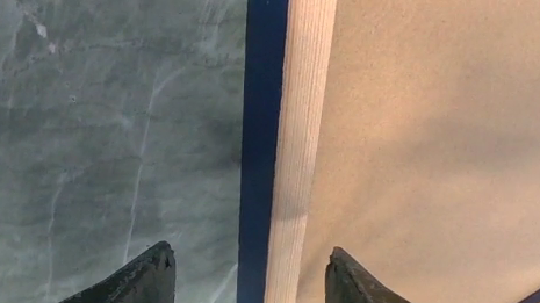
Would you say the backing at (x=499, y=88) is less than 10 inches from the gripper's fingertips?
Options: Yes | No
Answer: Yes
